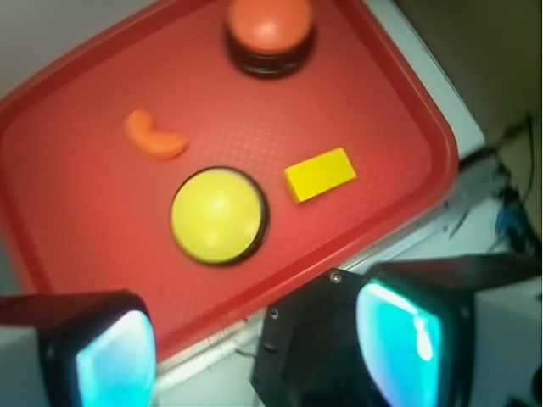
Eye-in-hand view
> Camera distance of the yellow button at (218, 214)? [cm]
I'd say 22.5 cm.
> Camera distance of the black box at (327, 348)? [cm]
I'd say 18.6 cm.
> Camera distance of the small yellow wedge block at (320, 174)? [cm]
I'd say 24.4 cm.
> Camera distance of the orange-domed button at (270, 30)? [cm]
I'd say 23.7 cm.
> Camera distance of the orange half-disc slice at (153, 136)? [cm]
I'd say 26.0 cm.
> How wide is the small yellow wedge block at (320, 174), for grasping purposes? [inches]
I'd estimate 1.3 in.
